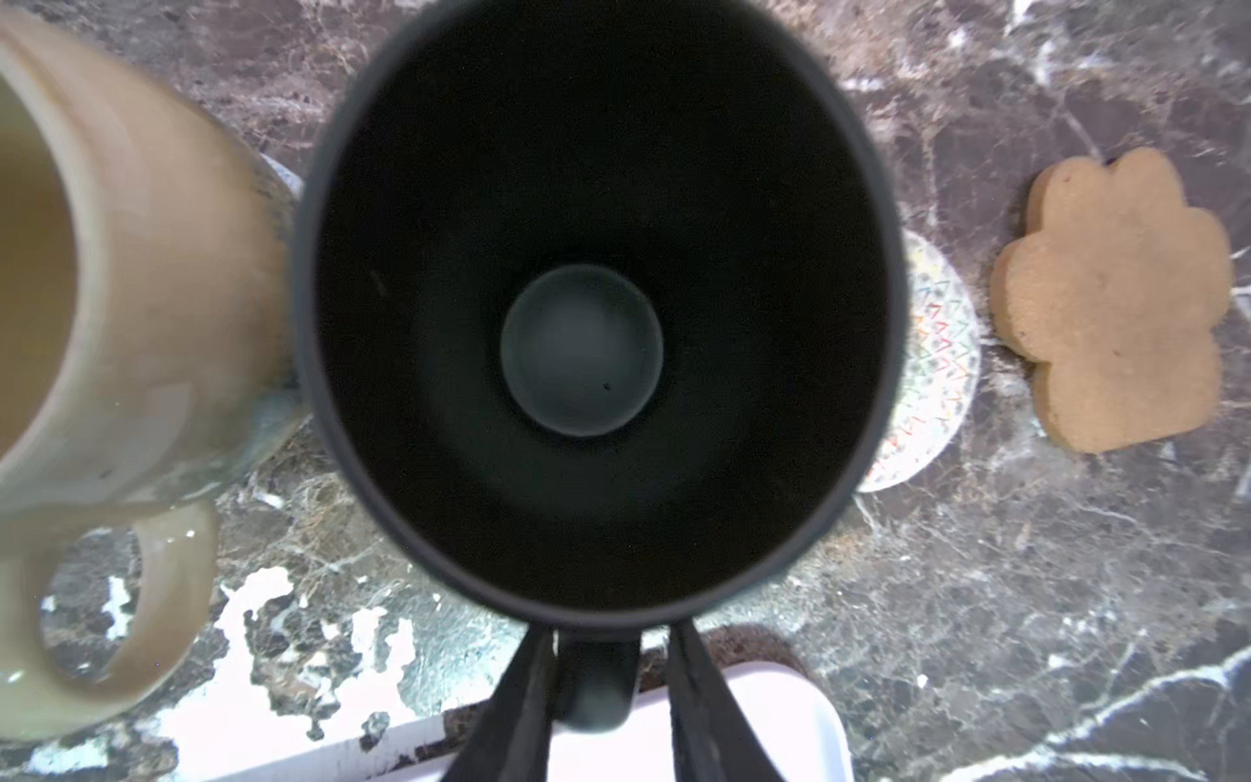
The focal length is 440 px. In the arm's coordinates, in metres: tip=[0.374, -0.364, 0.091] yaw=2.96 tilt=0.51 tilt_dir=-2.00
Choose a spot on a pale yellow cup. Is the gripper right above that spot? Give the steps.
Pale yellow cup: pixel (150, 397)
Going straight down, the gripper lands at: (605, 643)
Gap right in the image: about -0.082 m
Gap up in the image: about 0.049 m
Image right, in the arm's axes = (cos(yaw), sin(yaw)) = (cos(2.96), sin(2.96)) = (-0.984, 0.181)
Image up, in the arm's axes = (-sin(yaw), cos(yaw)) = (-0.181, -0.984)
Move = gap right * image right + gap up * image up = -0.082 * (-0.984, 0.181) + 0.049 * (-0.181, -0.984) = (0.072, -0.063) m
Goal = tip + move = (0.374, -0.364) + (0.072, -0.063) = (0.446, -0.427) m
Distance to move = sqrt(0.072^2 + (-0.063)^2) = 0.096 m
Lined up (within 0.02 m)? 0.096 >= 0.02, so no
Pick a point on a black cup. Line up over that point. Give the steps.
Black cup: pixel (601, 300)
Going straight down, the gripper lands at: (605, 643)
Gap right in the image: about 0.007 m
Gap up in the image: about 0.082 m
Image right, in the arm's axes = (cos(yaw), sin(yaw)) = (cos(2.96), sin(2.96)) = (-0.984, 0.181)
Image up, in the arm's axes = (-sin(yaw), cos(yaw)) = (-0.181, -0.984)
Move = gap right * image right + gap up * image up = 0.007 * (-0.984, 0.181) + 0.082 * (-0.181, -0.984) = (-0.022, -0.079) m
Goal = tip + move = (0.374, -0.364) + (-0.022, -0.079) = (0.352, -0.443) m
Distance to move = sqrt((-0.022)^2 + (-0.079)^2) = 0.082 m
Lined up to begin with (within 0.02 m)? 0.082 >= 0.02, so no
